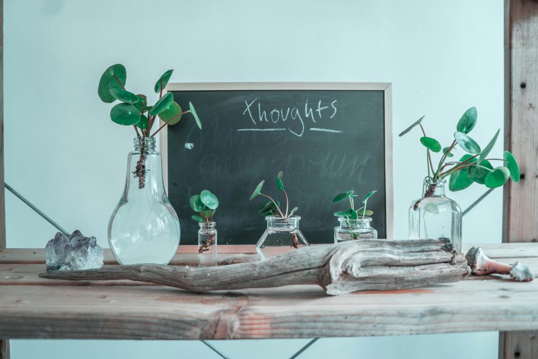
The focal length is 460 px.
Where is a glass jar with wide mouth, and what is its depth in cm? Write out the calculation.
Location: (281, 236)
Edge pixels: (256, 250), (298, 226)
Size in the image = √((298 - 256)² + (250 - 226)²) = 48 px
Real size ≈ 6.9 cm
Depth = focal length · real size / size in the image = 460 · 6.9 / 48 = 66.1 cm
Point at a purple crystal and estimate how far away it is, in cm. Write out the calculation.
Location: (73, 252)
Edge pixels: (45, 251), (102, 253)
Size in the image = √((102 - 45)² + (253 - 251)²) = 57 px
Real size ≈ 7.3 cm
Depth = focal length · real size / size in the image = 460 · 7.3 / 57 = 58.9 cm
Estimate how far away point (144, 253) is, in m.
0.597
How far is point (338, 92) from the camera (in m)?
0.851
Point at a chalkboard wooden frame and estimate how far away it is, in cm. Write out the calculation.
Location: (301, 87)
Edge pixels: (164, 90), (391, 139)
Size in the image = √((391 - 164)² + (139 - 90)²) = 232 px
Real size ≈ 43.0 cm
Depth = focal length · real size / size in the image = 460 · 43.0 / 232 = 85.3 cm
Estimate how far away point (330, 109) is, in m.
0.851
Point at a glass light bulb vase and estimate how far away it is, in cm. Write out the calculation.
Location: (143, 211)
Edge pixels: (143, 263), (144, 137)
Size in the image = √((144 - 143)² + (263 - 137)²) = 126 px
Real size ≈ 16.7 cm
Depth = focal length · real size / size in the image = 460 · 16.7 / 126 = 61.0 cm
